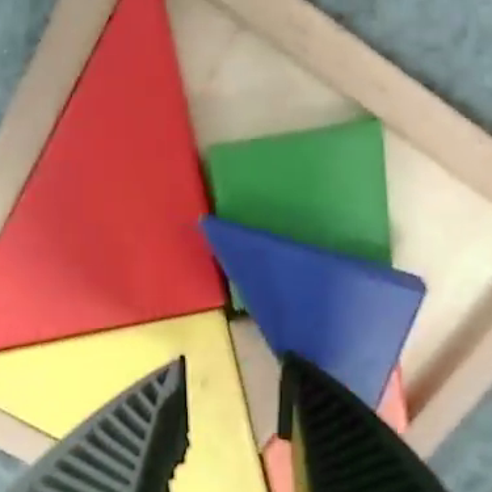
Question: The small blue triangle @ <331, 307> sits toward which compass direction, east or west, if this photo was taken with the camera level and looking south?
Answer: west

Question: If a cloth is pulled across the picture starting from the right edge, which gets covered first: the red triangle @ <100, 248> or the small blue triangle @ <331, 307>?
Answer: the small blue triangle

Question: If this photo were printed as a transparency, would the red triangle @ <100, 248> appear on the right or left when viewed face-up?
Answer: left

